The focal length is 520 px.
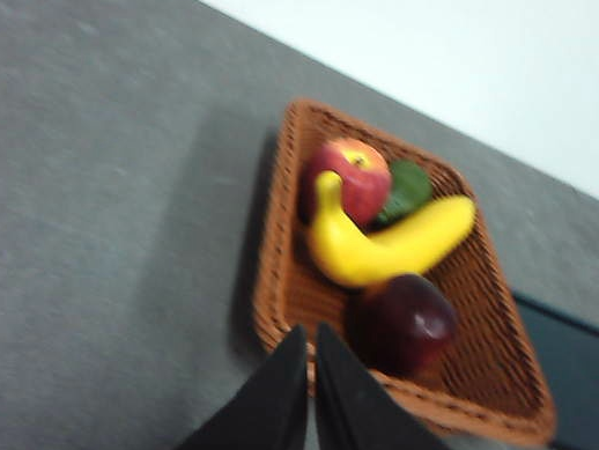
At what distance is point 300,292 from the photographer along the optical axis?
1.202 feet

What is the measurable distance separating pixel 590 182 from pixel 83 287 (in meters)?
0.805

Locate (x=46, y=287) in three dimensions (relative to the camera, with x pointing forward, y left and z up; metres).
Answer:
(0.292, 0.137, -0.034)

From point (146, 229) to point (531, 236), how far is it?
1.546 ft

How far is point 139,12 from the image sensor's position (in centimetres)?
57.6

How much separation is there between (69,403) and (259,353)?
4.33 inches

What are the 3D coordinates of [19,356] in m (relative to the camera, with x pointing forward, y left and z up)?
(0.259, 0.135, -0.064)

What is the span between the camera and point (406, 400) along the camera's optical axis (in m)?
0.271

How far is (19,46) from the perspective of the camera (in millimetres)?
432

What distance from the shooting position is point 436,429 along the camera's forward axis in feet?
1.101

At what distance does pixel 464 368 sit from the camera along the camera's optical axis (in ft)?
1.210

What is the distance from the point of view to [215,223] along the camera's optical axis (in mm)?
389

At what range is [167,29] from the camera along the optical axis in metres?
0.578

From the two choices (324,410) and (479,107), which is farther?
(479,107)

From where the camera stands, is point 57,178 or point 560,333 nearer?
point 57,178

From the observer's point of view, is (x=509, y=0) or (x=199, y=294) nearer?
(x=199, y=294)

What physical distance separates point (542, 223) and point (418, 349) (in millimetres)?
441

